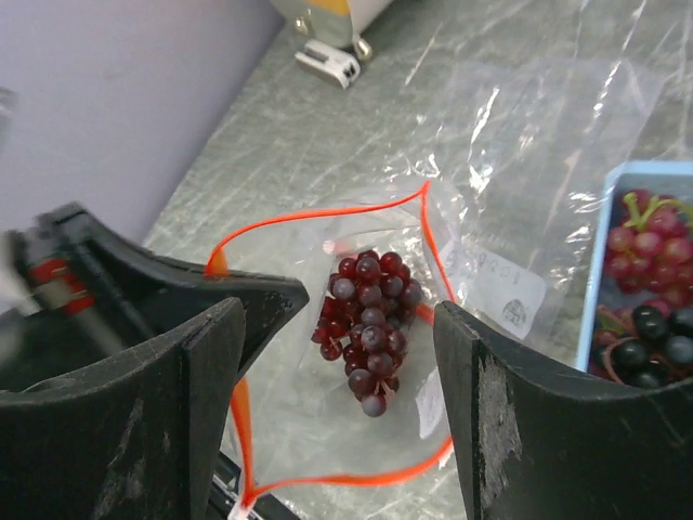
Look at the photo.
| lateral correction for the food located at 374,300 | 2 cm right. |
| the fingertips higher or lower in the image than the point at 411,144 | Lower. |
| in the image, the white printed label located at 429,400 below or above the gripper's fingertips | Below. |
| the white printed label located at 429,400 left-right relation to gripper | Right. |
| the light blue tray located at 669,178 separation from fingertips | 28 cm. |
